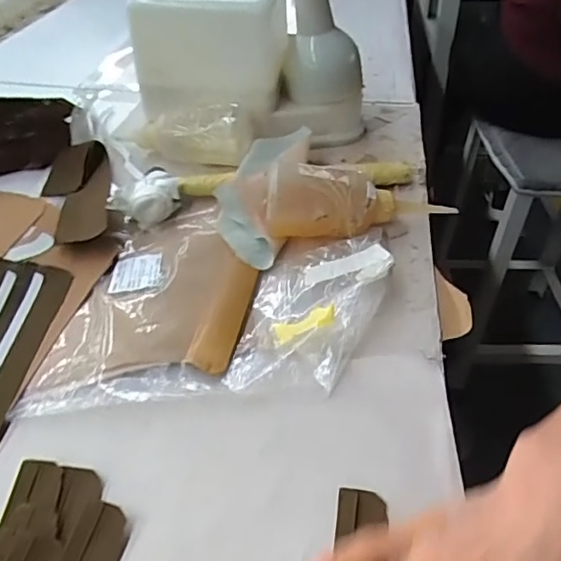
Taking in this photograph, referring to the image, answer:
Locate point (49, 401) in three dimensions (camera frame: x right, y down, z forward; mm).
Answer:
(-153, 80, 387)

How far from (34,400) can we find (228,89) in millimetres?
369

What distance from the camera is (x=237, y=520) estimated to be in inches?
12.93

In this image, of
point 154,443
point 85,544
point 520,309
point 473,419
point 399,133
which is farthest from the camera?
point 520,309

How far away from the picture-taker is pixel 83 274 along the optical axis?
0.477m

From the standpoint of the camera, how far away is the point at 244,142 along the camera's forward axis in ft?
1.949

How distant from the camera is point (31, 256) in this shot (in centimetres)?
47.5

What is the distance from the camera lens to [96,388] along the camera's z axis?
1.263 ft

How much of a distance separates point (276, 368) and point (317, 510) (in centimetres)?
9.9

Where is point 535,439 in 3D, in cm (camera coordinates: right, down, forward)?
(14.3, 8.8, 31.0)

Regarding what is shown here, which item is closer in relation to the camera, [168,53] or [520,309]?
[168,53]

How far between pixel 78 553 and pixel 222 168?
1.236 feet

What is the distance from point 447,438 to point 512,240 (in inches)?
29.15

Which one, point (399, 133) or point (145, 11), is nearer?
point (145, 11)

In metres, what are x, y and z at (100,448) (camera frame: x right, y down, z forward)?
(-0.111, 0.103, 0.360)

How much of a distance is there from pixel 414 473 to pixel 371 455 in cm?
2.8

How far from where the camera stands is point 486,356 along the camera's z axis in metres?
1.208

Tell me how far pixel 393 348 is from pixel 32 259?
30.3cm

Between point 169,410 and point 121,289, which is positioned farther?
point 121,289

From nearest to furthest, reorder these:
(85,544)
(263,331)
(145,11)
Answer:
(85,544)
(263,331)
(145,11)

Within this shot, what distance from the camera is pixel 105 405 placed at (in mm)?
375

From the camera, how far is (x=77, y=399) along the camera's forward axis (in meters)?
0.383

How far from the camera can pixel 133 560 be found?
0.316 m
